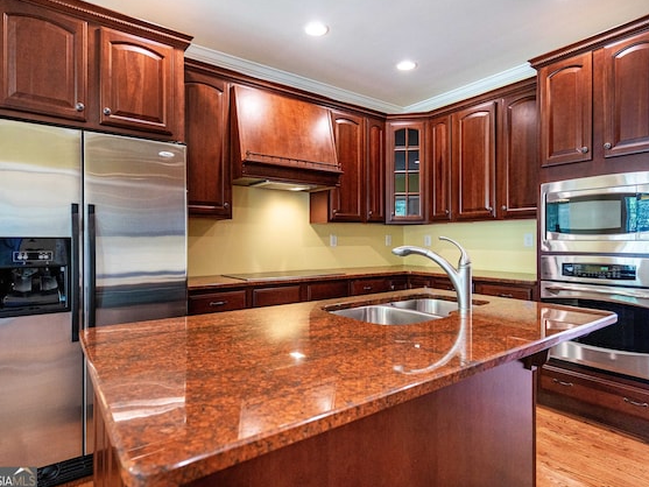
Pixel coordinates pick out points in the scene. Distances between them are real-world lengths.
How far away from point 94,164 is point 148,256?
1.82 feet

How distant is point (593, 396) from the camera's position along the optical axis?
2548 mm

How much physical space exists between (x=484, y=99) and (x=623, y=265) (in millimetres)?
1790

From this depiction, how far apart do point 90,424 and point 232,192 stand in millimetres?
1862

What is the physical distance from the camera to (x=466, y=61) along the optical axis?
3.22m

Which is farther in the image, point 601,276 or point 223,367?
point 601,276

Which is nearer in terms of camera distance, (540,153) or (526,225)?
(540,153)

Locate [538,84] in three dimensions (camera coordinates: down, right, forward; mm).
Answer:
(-1143, 1542, 2866)

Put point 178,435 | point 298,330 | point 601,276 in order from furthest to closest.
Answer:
point 601,276
point 298,330
point 178,435

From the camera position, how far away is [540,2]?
2406mm

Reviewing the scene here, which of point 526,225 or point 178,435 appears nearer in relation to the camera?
point 178,435

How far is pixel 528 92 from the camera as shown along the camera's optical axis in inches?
124

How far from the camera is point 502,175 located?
335 cm

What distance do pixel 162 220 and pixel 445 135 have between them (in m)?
2.68

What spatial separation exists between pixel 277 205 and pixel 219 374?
9.61 feet

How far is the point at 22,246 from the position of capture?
199 centimetres

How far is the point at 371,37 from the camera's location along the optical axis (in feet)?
9.39

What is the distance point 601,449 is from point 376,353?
2135 mm

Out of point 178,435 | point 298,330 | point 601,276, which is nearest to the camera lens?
point 178,435

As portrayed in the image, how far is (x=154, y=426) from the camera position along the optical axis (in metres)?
0.64

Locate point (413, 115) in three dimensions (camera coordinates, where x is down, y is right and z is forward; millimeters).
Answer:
(-1258, 876, 3969)

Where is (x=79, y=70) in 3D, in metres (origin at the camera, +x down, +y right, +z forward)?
(-0.91, -1.29, 2.18)

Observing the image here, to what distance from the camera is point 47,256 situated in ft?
6.72
